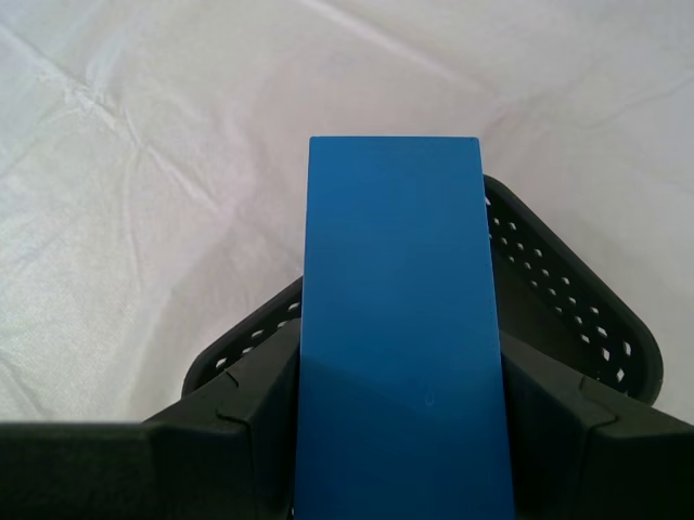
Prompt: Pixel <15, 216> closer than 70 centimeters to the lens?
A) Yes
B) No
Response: A) Yes

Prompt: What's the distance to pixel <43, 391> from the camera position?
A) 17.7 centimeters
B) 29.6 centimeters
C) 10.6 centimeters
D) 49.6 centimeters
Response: B) 29.6 centimeters

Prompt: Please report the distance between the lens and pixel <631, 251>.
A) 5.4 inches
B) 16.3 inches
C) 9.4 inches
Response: C) 9.4 inches

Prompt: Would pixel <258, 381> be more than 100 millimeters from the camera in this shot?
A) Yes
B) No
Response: B) No

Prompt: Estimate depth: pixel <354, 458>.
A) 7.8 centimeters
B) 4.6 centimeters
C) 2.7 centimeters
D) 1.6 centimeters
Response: A) 7.8 centimeters

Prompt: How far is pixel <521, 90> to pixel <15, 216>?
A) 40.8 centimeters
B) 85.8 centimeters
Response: A) 40.8 centimeters

